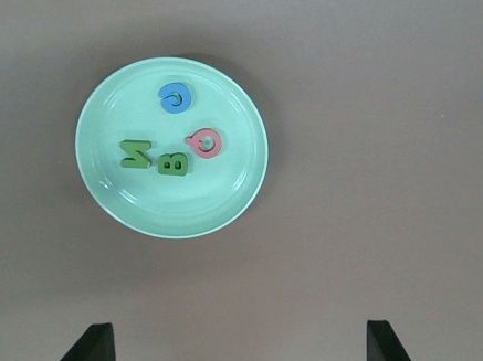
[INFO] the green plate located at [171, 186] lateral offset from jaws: 3.7 inches left
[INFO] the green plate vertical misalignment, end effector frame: 0.4 inches up
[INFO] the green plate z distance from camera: 18.8 inches
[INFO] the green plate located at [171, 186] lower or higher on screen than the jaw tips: higher
